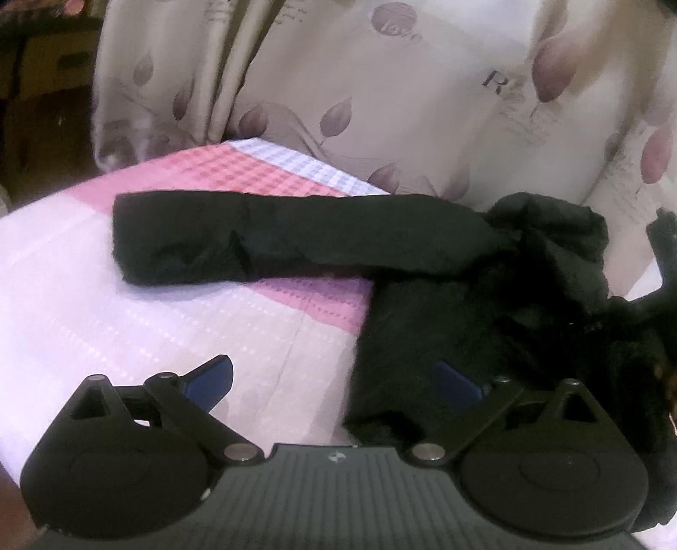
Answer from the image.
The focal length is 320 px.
The black fuzzy garment at column 490, row 314 is how far from point column 584, row 287? Answer in inches. 5.9
Point column 83, row 326 — depth? Answer in inches. 6.3
